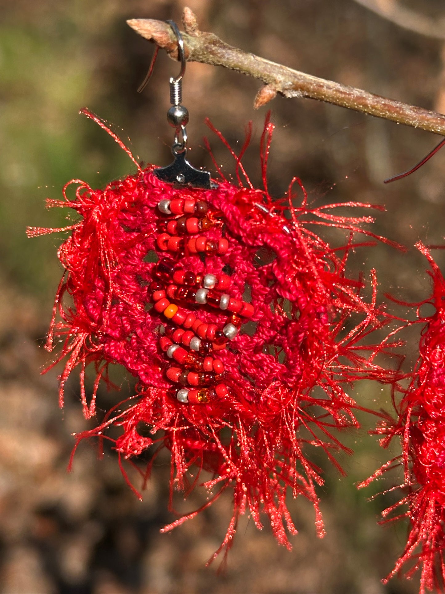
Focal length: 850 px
Q1. Test: the earring at pixel x=219, y=325 width greater than 1.9 centimeters?
1. No 2. Yes
A1. 2

Q2. What's the camera depth reading for the earring at pixel x=219, y=325?
1. 10 centimeters 2. 5 centimeters 3. 22 centimeters
A2. 1

Q3. So how far away from us is the silver ear wire at pixel x=180, y=132 in this picture?
1. 10 centimeters 2. 21 centimeters
A3. 1

Q4. How long is the silver ear wire at pixel x=180, y=132 from one end to the other? Give it in cm.
A4. 2 centimeters

